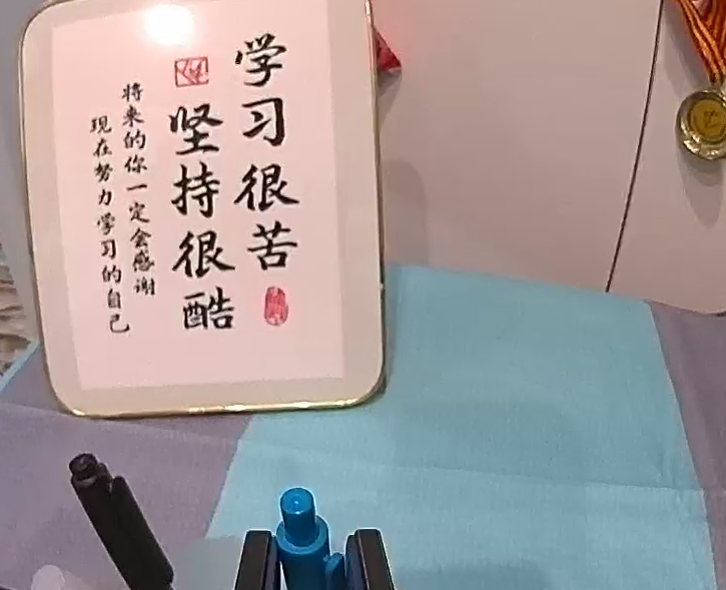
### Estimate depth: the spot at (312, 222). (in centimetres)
31.6 centimetres

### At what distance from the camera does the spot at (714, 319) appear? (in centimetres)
41.7 centimetres

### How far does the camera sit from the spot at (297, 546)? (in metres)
0.107 metres

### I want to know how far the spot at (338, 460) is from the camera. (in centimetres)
30.4 centimetres

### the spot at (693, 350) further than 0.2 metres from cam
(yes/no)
yes

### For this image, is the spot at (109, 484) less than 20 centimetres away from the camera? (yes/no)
yes

